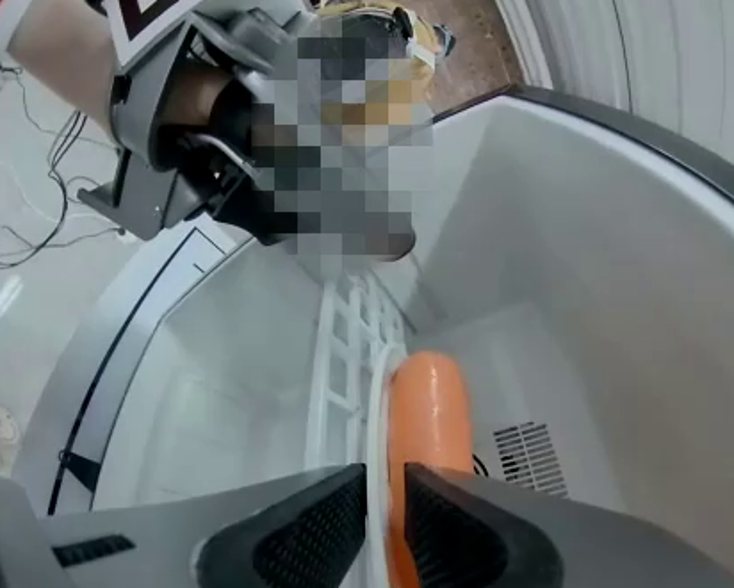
(1) How far does the camera sit from the spot at pixel (x=576, y=394)? I need it in centimeters. A rough figure will do.
Solution: 18
(2) Looking at this photo, is the spot at pixel (x=216, y=287) or the spot at pixel (x=146, y=310) farther from where the picture was taken?
Solution: spot at pixel (x=146, y=310)
(3) Compute the depth of the spot at pixel (x=501, y=291) in camera coordinates. I need it in centimeters. A rough figure will do.
Solution: 26
(4) What's the range from the camera to the spot at pixel (x=594, y=474)? I need it in centimeters. A rough figure will do.
Solution: 14
(5) Taking depth into account, what's the distance between the spot at pixel (x=216, y=287) and the spot at pixel (x=608, y=451)? I need it in centimeters. A rough figure will do.
Solution: 37
(6) Measure how far the spot at pixel (x=597, y=453) and the spot at pixel (x=576, y=394) are from each other. I need it in centimeters. A rough figure will do.
Solution: 5
(7) What's the length of the vector from the spot at pixel (x=594, y=474) to the spot at pixel (x=146, y=310)? I need it in centimeters. A rough figure will do.
Solution: 54
(8) Depth reading at the spot at pixel (x=608, y=451)? I need it in centimeters. A rough figure will do.
Solution: 14
